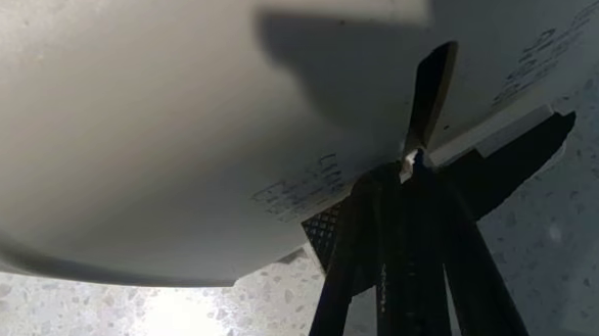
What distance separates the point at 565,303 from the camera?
0.212 m

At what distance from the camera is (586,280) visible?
212 millimetres

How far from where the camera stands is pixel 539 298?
0.698ft

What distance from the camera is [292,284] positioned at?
0.715ft

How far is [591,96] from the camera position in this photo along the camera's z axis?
22.1 cm

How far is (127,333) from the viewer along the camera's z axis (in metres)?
0.220

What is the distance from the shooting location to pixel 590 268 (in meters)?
0.213
